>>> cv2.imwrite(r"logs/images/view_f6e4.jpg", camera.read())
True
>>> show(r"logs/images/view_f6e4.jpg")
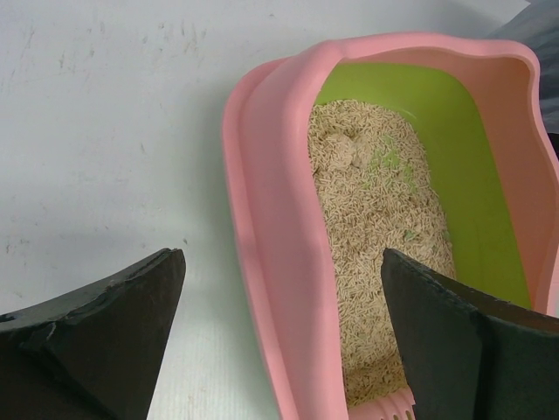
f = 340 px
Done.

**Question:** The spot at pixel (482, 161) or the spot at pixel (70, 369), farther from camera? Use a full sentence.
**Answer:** Between the spot at pixel (482, 161) and the spot at pixel (70, 369), the more distant from the lens is the spot at pixel (482, 161).

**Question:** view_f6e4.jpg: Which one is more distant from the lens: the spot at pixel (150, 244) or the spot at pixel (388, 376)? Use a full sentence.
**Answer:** Depth comparison of the spot at pixel (150, 244) and the spot at pixel (388, 376): the farther is the spot at pixel (388, 376).

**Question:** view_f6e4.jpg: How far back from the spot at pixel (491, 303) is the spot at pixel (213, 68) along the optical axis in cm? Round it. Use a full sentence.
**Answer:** The depth offset of the spot at pixel (213, 68) relative to the spot at pixel (491, 303) is 25cm.

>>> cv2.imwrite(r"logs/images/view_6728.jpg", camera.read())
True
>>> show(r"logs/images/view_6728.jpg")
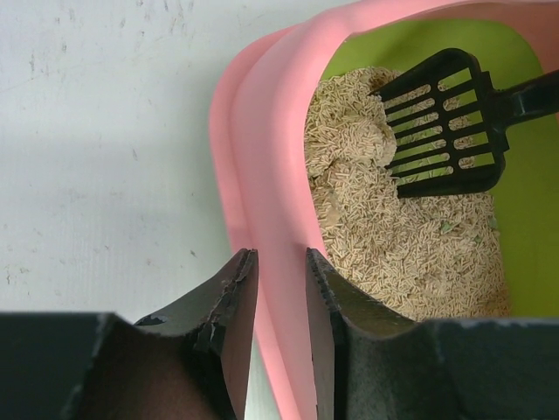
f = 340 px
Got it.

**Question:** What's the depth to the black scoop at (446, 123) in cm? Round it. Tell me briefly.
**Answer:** The black scoop at (446, 123) is at a depth of 25cm.

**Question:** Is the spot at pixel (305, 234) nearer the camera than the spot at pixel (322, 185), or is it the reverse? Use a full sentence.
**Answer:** For the spot at pixel (305, 234) versus the spot at pixel (322, 185), closer to the camera is the spot at pixel (305, 234).

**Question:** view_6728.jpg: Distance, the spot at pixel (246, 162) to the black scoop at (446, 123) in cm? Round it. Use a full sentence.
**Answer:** In the real scene, the spot at pixel (246, 162) and the black scoop at (446, 123) are separated by 16cm, point to point.

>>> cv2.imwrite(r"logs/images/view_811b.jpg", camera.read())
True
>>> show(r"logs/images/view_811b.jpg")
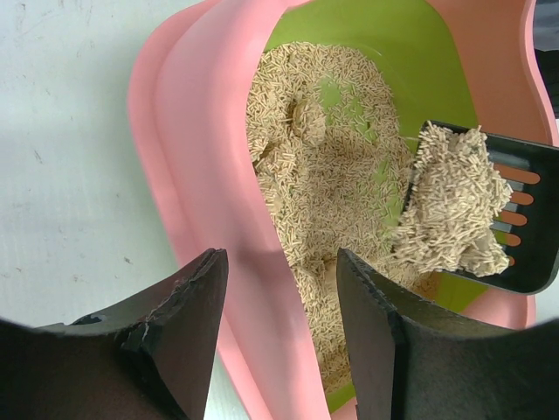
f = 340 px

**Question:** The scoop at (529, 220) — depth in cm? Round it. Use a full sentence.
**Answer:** The z-distance from the camera to the scoop at (529, 220) is 23cm.

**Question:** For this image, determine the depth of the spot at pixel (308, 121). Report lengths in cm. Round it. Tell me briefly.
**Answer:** The depth of the spot at pixel (308, 121) is 28cm.

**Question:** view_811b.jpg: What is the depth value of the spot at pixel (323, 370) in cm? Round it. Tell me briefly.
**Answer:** The spot at pixel (323, 370) sits 31cm from the camera.

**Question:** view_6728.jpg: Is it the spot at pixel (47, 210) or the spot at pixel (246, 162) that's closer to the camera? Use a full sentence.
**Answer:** The spot at pixel (47, 210) and the spot at pixel (246, 162) differ in depth, and the closer of them is the spot at pixel (246, 162).

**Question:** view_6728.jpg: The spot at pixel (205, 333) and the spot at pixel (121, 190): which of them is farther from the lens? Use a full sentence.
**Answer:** Seen from the camera, of the spot at pixel (205, 333) and the spot at pixel (121, 190) the further one is the spot at pixel (121, 190).

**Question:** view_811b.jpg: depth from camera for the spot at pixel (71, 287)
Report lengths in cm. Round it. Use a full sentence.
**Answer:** In camera coordinates, the spot at pixel (71, 287) has a depth of 24cm.

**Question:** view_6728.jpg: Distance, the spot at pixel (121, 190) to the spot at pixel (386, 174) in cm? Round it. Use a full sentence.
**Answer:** A string stretched from the spot at pixel (121, 190) to the spot at pixel (386, 174) would measure 22cm.

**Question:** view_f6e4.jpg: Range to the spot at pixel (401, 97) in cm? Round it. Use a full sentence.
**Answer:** The spot at pixel (401, 97) has a depth from the camera of 37cm.

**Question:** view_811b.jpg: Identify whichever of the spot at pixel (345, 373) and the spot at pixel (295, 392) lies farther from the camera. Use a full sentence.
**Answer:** Between the spot at pixel (345, 373) and the spot at pixel (295, 392), the object deeper in the scene is the spot at pixel (345, 373).

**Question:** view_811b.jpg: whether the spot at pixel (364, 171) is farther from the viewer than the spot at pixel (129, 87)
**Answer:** Yes.

